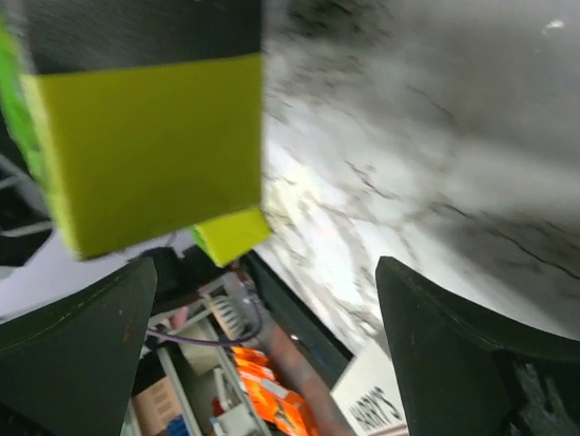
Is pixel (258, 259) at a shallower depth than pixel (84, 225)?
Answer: No.
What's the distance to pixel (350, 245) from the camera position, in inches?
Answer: 8.8
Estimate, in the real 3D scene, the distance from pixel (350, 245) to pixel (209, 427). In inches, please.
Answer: 97.2
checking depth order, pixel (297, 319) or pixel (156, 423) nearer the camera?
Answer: pixel (297, 319)
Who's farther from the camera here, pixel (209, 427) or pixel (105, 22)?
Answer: pixel (209, 427)
